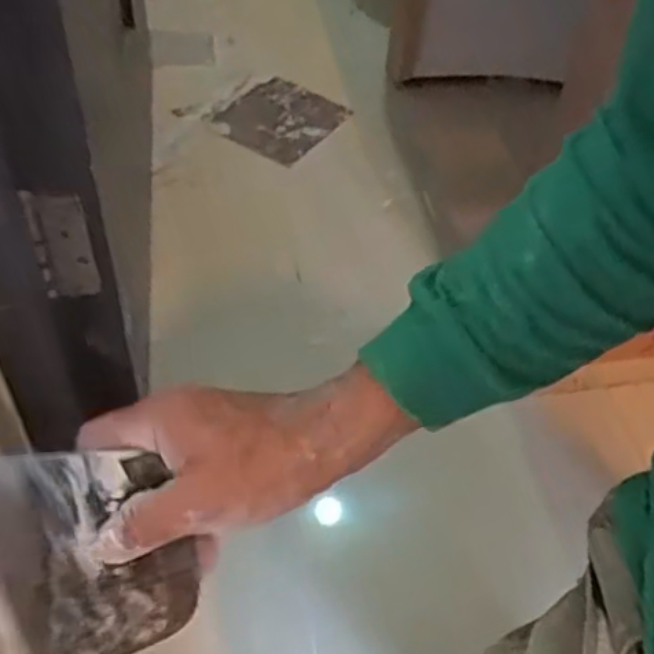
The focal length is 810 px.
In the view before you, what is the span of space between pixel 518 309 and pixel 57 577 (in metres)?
0.262

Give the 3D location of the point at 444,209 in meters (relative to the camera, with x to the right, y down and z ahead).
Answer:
(0.166, -0.166, 1.124)

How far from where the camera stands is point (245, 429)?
38.4cm

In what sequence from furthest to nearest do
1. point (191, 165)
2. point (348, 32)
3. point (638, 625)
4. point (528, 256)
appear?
point (348, 32), point (191, 165), point (528, 256), point (638, 625)

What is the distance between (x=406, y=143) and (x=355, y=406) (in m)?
0.840

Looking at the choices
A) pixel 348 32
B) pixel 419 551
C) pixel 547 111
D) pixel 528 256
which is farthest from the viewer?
pixel 348 32

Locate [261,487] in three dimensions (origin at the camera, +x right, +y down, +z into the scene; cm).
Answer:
(-3.0, 7.5, 38.2)

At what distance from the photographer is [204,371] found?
3.023ft

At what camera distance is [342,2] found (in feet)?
4.769

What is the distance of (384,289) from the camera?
101.4cm

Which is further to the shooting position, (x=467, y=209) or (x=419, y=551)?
(x=467, y=209)

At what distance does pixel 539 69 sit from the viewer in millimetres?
1281

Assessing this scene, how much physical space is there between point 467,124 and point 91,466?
952 mm

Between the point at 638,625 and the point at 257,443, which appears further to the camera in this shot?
the point at 257,443

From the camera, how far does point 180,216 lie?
42.47 inches

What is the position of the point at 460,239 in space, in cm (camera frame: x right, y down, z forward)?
(18.5, -12.1, 109.8)

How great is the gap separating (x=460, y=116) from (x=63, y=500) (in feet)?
3.185

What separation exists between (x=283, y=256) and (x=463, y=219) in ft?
0.861

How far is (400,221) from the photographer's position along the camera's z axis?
1109 mm

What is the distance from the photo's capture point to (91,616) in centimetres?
42.9

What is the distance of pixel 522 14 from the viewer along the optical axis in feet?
3.918

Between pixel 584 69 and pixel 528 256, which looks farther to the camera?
pixel 584 69

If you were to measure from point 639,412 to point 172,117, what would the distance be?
74.6 centimetres
